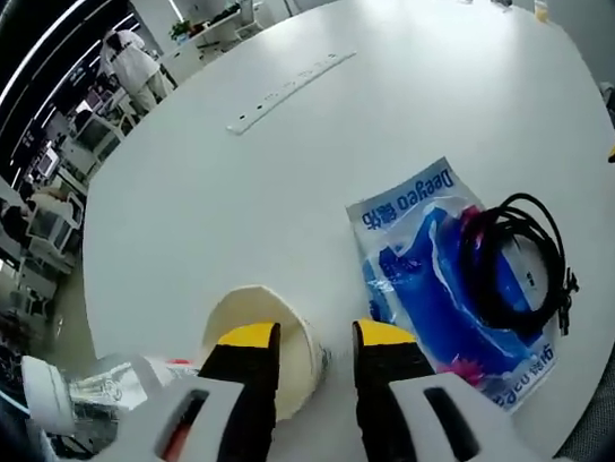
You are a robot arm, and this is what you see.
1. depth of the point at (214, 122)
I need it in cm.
Roughly 38.7 centimeters
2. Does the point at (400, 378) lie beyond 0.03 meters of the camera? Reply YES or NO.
YES
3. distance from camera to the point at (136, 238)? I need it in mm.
Roughly 312 millimeters
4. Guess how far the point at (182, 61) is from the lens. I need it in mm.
Roughly 2055 millimeters
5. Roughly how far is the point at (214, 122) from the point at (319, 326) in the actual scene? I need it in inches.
Roughly 15.3 inches
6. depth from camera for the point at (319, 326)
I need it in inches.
Roughly 7.0 inches
